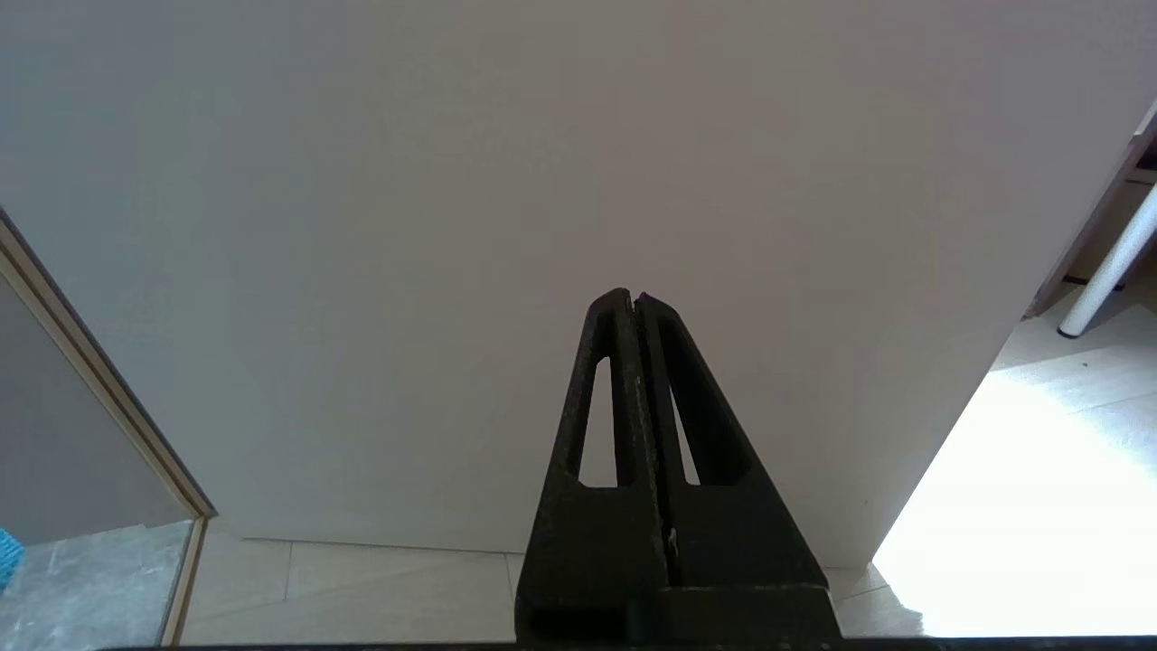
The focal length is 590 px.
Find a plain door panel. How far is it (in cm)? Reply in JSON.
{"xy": [542, 182], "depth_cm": 47.8}
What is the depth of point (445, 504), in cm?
80.3
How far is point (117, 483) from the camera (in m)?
0.85
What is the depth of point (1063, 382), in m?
1.13
